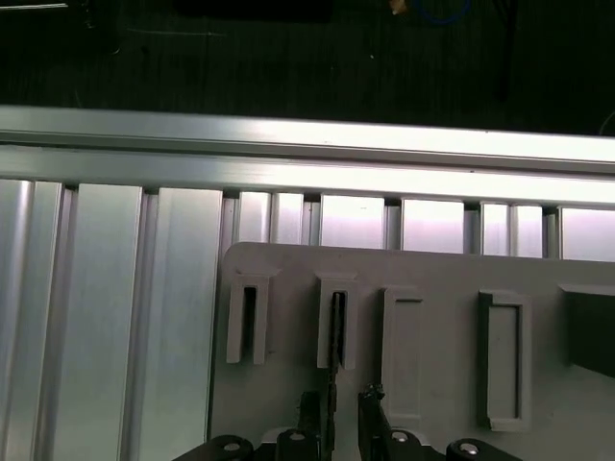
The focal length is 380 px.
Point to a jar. I can't spot any jar.
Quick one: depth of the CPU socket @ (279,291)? I can't find the CPU socket in this picture.
how far away is the grey holder tray @ (432,274) from the camera in this shot roughly 18 centimetres
